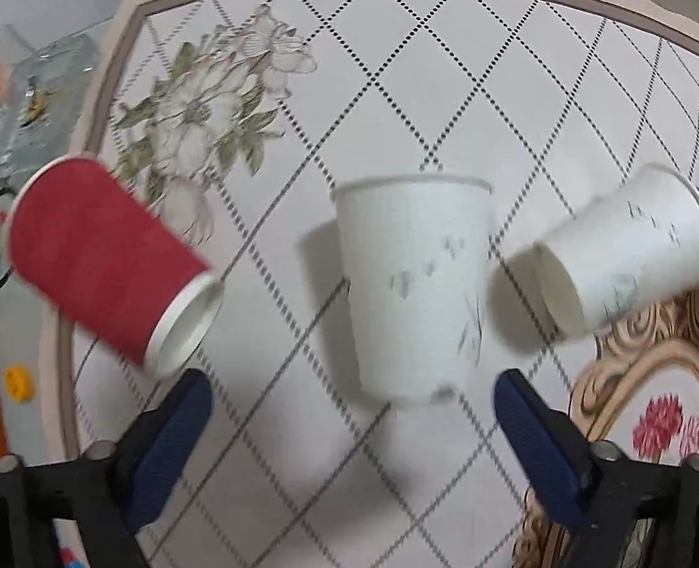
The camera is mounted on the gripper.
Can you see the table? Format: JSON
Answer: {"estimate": true}
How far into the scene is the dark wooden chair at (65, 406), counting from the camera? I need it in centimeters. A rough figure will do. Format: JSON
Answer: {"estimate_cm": null}
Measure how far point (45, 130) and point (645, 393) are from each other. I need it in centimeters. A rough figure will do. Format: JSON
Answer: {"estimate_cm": 56}
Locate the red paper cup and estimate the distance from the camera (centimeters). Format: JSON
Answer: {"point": [103, 267], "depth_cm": 16}
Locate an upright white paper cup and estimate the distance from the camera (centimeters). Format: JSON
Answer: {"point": [413, 288], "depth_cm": 16}
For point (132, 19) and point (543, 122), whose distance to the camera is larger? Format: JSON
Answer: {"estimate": "point (132, 19)"}
